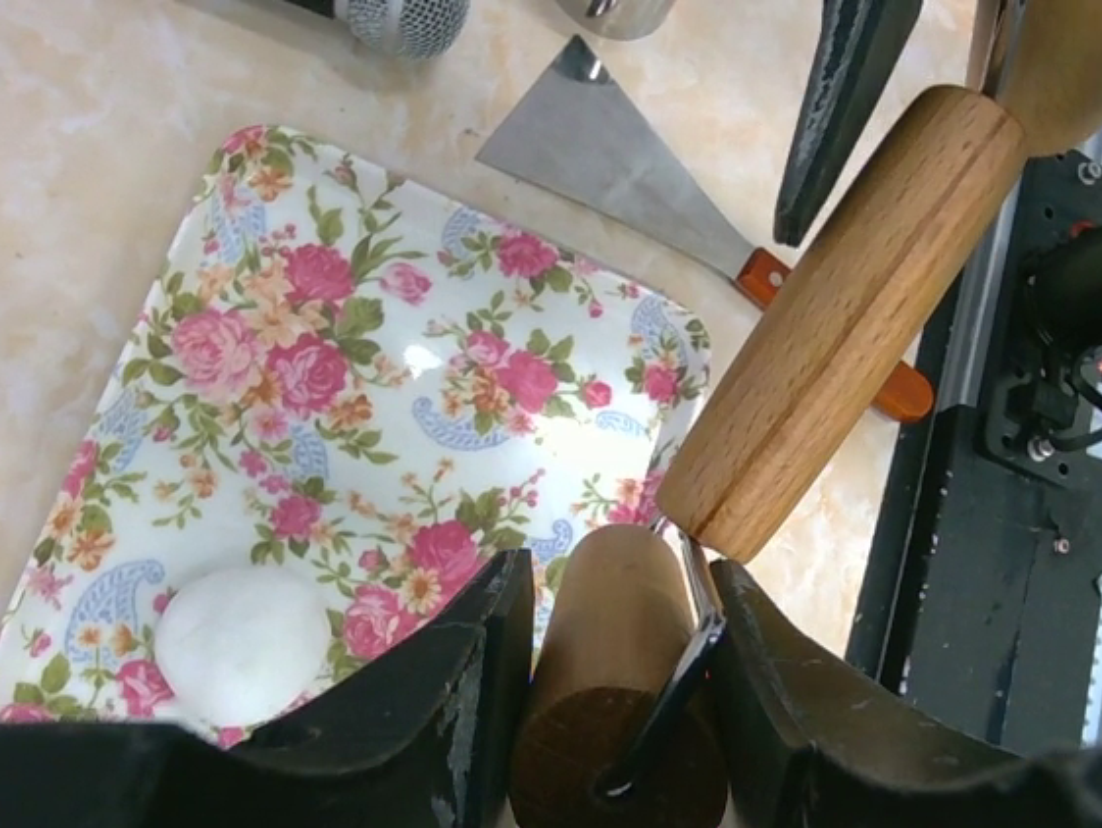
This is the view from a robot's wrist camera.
**Which sideways nudge to the wooden roller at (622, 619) is the risky one with the wooden handle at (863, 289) nearby, left or right from the camera's view?**
right

**Of the two ends of the x-interval covering the dough and the wooden handle, which, right or left, is set by the wooden handle?**
right

**Reading the photo as a north-up map, which of the wooden handle or the dough would you reach first when walking in from its northern edge?**
the wooden handle

**If every pixel's x is replaced by image width minus x, does the dough then sit to the right or left of the wooden roller?**
right

**Dragging both straight at the camera, does the dough reach it after the wooden handle?**
yes

**Is it correct to say that the dough sits nearer to the camera than the wooden roller?**
no

